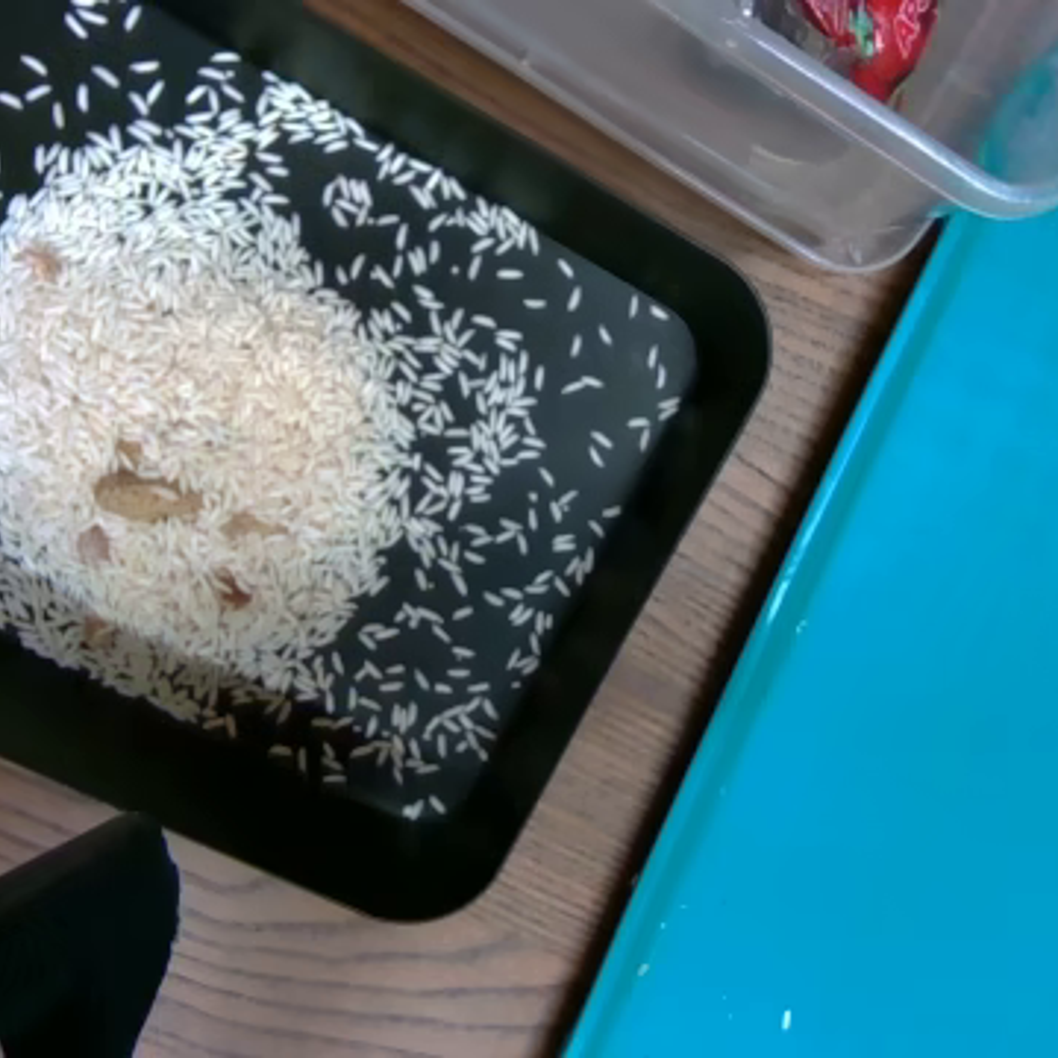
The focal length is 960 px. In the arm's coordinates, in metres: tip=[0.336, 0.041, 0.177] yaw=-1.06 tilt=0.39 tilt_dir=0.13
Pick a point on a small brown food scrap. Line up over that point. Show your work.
Small brown food scrap: pixel (139, 498)
Where the gripper would land: (536, 588)
Offset right in the image ~ -0.105 m
Offset up in the image ~ 0.026 m
Image right, in the arm's axes = (cos(yaw), sin(yaw)) = (cos(-1.06), sin(-1.06)) = (0.489, -0.872)
Image up, in the arm's axes = (-sin(yaw), cos(yaw)) = (0.872, 0.489)
Move = offset right * image right + offset up * image up = -0.105 * (0.489, -0.872) + 0.026 * (0.872, 0.489) = (-0.029, 0.104) m
Goal = tip + move = (0.336, 0.041) + (-0.029, 0.104) = (0.307, 0.145) m
Length of the move = sqrt((-0.029)**2 + 0.104**2) = 0.108 m
Lined up before the move (within 0.02 m)? 0.108 >= 0.02, so no
